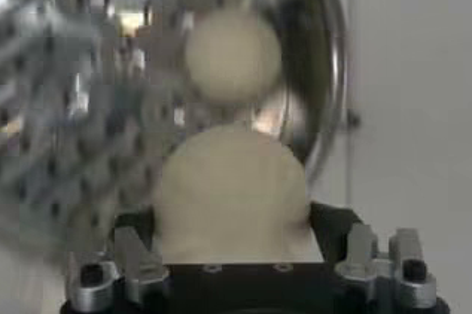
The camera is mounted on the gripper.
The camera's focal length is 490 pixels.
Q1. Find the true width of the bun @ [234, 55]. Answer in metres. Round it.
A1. 0.07 m.

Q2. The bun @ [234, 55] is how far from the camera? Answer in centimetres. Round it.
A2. 36 cm.

